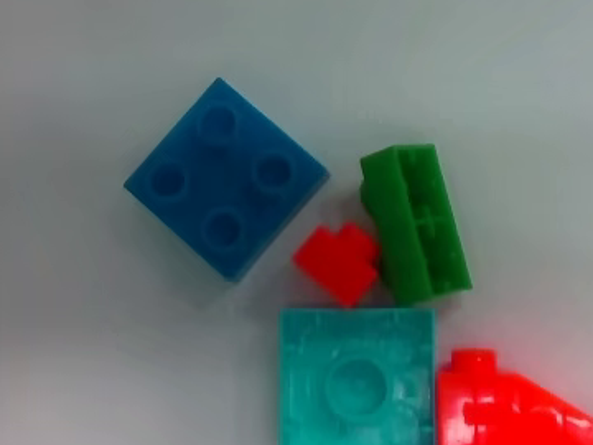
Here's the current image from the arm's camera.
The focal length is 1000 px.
Q1. In the picture, if the green block at pixel <404, 190> slid a little to the left, would the sideways gap between the green block at pixel <404, 190> and the blue block at pixel <224, 178> widen?
A1. no

Q2. Is the x-value of the blue block at pixel <224, 178> larger than that of the green block at pixel <404, 190> in the image?
A2. no

